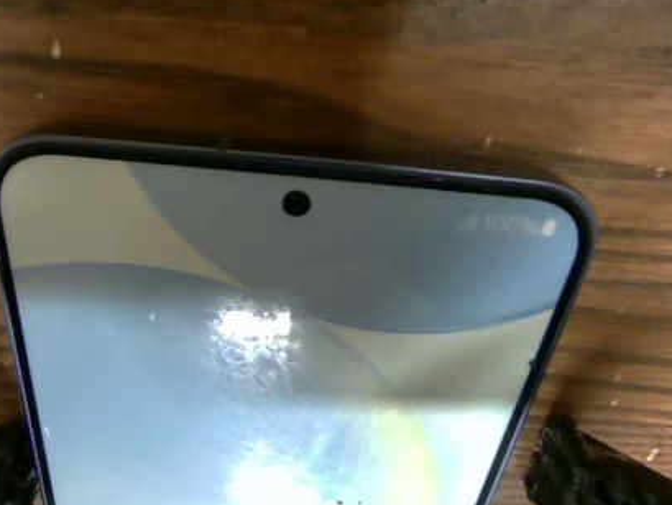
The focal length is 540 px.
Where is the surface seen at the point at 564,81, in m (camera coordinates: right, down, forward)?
(0.028, -0.021, 0.069)

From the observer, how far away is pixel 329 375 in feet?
0.270

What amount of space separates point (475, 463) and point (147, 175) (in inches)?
2.83

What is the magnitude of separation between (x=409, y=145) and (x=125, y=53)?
37mm

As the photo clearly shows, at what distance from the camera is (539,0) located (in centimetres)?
6.4

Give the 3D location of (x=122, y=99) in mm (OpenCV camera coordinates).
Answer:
(-27, -19, 65)

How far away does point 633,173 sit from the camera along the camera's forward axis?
0.075 meters

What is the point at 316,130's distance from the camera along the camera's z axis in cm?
6.9

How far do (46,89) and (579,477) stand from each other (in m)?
0.097

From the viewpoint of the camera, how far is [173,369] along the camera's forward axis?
0.079 meters

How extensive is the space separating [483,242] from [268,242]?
1.15 inches

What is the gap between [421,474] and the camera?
9.4 centimetres

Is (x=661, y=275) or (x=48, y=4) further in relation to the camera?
(x=661, y=275)

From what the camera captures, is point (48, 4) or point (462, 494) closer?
point (48, 4)

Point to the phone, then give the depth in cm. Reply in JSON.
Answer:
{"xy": [293, 377], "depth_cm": 8.2}

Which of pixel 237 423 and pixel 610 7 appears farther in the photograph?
pixel 237 423

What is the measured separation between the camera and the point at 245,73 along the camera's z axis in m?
0.065

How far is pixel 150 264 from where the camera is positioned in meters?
0.071
